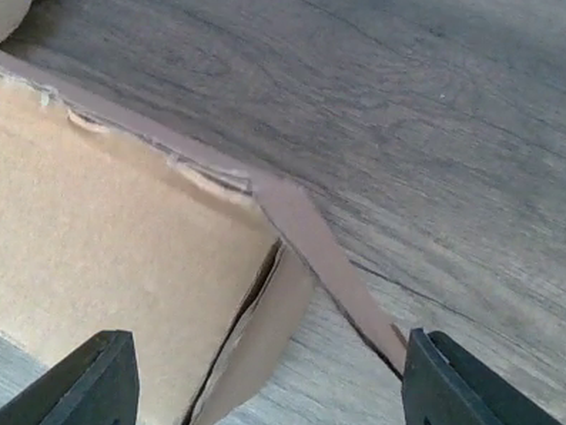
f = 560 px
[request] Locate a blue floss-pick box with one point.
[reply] The camera can't see the blue floss-pick box from here.
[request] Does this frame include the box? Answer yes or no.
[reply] yes
